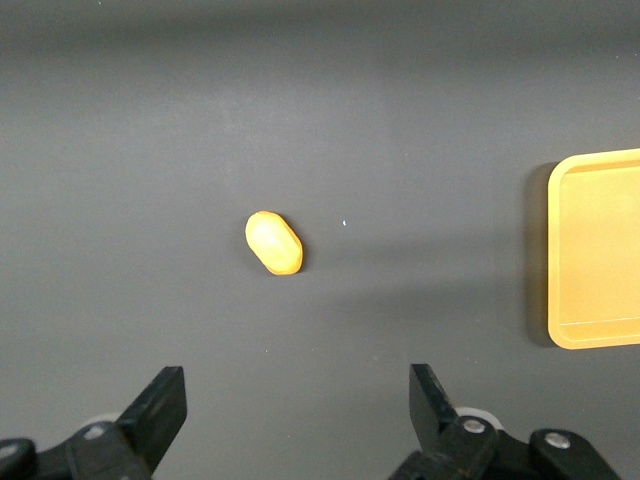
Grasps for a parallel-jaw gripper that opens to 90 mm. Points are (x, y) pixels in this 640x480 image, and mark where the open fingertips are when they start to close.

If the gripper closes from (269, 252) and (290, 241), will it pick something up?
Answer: No

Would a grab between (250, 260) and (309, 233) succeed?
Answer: Yes

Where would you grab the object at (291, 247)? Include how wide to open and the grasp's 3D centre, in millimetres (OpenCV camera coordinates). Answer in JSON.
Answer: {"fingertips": [[253, 258], [299, 224]], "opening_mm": 77, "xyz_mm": [-62, -3, 519]}

